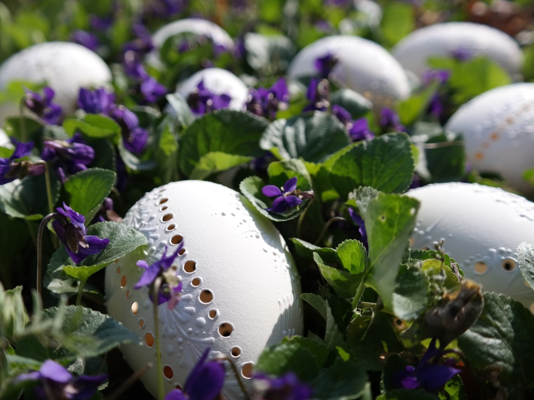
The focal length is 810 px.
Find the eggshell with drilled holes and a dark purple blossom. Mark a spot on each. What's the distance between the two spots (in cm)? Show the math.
Eggshell with drilled holes: pixel (212, 288), depth ~ 23.3 cm
Dark purple blossom: pixel (62, 385), depth ~ 20.4 cm
Gap across the image ~ 4.3 cm
Depth gap = 23.3 - 20.4 = 2.9 cm
Total distance = sqrt(gap across the image**2 + depth gap**2) = sqrt(4.3**2 + 2.9**2) = 5.2 cm
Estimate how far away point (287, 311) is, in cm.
24.1
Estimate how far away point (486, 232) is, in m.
0.257
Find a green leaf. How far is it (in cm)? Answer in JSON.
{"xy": [515, 356], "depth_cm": 23.1}
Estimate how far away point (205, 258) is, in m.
0.237
